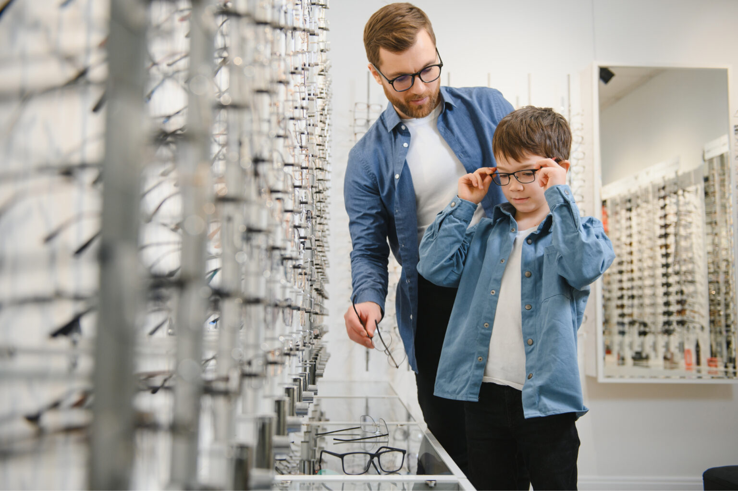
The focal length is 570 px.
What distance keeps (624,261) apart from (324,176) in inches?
76.1

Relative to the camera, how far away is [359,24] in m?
3.01

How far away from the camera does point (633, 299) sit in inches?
116

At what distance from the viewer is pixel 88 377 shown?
0.28 metres

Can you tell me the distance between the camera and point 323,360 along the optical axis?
65.1 inches

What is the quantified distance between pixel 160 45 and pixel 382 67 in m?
1.07

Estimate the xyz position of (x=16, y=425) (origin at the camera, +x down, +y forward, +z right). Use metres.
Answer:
(0.09, 0.28, -0.17)

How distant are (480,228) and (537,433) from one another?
1.52 feet

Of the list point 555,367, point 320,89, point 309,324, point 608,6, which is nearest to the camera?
point 555,367

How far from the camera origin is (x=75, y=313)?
1.01 ft

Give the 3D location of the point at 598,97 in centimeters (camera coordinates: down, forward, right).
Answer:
(-78, 300, 120)

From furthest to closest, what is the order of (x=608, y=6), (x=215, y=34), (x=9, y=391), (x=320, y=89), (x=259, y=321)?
1. (x=608, y=6)
2. (x=320, y=89)
3. (x=259, y=321)
4. (x=215, y=34)
5. (x=9, y=391)

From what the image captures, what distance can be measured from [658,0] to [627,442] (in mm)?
2432

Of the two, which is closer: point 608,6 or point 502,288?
point 502,288

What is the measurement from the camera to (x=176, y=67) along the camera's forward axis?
388mm

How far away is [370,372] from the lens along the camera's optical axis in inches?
111

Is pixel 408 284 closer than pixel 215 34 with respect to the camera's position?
No

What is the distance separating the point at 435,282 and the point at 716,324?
7.56ft

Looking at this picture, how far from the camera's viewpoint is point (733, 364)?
287 cm

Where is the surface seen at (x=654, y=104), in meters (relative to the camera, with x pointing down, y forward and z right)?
(-0.76, 3.11, 1.55)

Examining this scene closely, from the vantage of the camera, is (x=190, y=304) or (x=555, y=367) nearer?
(x=190, y=304)

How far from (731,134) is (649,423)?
1.59 meters

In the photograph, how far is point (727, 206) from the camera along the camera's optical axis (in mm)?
2975
